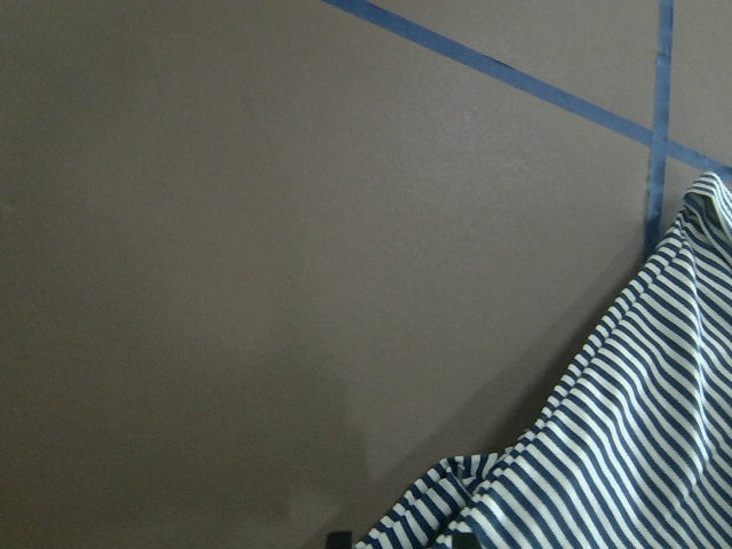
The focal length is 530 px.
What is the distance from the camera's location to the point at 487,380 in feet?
0.750

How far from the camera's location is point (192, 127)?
0.213 metres

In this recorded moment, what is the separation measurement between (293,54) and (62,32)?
90mm

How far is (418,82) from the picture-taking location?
0.248 meters

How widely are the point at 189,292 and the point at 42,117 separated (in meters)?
0.085

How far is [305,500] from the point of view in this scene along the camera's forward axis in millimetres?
193

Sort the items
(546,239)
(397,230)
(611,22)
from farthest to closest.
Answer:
(611,22) > (546,239) > (397,230)

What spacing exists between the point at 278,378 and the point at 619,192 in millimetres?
196

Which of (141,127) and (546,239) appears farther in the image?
(546,239)

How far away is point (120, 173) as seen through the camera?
0.200 m

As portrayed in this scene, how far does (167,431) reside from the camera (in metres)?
0.184

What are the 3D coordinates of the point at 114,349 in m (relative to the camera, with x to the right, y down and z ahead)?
(-0.088, 0.025, 0.185)

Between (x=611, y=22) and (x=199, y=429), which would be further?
(x=611, y=22)

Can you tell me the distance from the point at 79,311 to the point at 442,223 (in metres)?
0.149

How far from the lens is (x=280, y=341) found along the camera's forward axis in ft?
0.667

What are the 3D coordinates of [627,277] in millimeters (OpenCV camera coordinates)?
(130, 0, 264)

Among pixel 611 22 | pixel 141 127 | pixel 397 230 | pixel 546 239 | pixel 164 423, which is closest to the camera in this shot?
pixel 164 423

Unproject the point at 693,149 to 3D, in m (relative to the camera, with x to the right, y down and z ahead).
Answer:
(0.182, -0.071, 0.293)

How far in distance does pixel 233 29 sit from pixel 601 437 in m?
0.231

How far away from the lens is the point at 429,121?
24.6 centimetres

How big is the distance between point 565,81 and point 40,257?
0.253 metres

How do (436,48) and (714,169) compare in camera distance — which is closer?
(436,48)

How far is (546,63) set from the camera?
27.3cm
